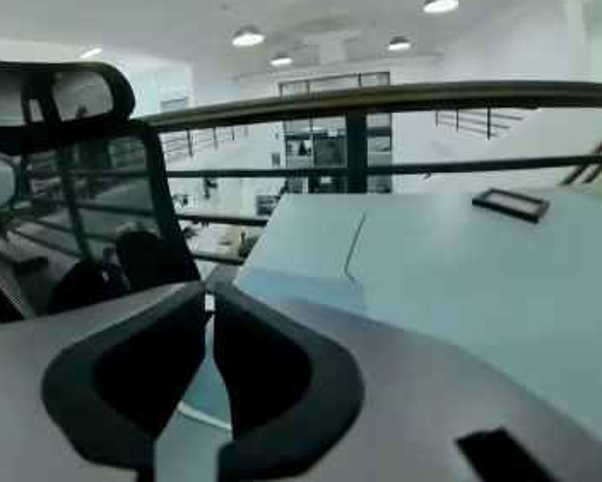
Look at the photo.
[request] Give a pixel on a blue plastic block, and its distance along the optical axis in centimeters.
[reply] No blue plastic block in this image
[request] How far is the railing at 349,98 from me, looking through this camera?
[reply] 64.6 cm
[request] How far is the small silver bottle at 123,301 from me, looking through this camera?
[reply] Not in view
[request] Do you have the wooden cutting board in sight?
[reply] No
